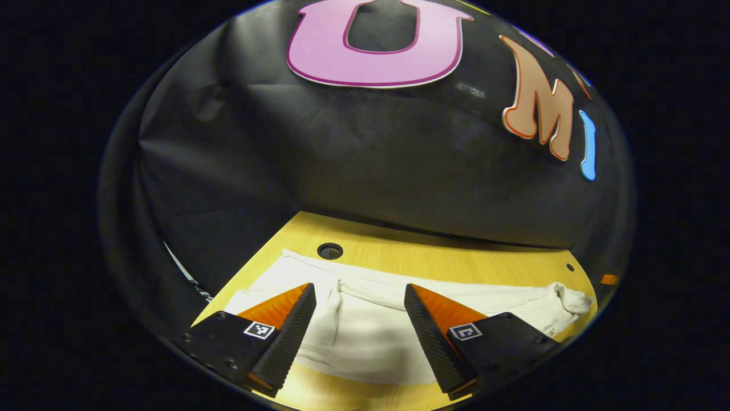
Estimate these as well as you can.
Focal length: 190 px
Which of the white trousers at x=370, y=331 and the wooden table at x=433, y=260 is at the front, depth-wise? That's the white trousers.
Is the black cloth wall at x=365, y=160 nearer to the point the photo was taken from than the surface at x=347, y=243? Yes
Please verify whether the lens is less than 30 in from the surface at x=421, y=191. Yes
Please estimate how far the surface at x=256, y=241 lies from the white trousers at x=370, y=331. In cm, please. roughly 32.3 cm
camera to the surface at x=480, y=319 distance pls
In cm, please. The camera is 7.1 cm from the surface at x=480, y=319.
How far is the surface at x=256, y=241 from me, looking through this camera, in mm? Its depth is about 363 mm.
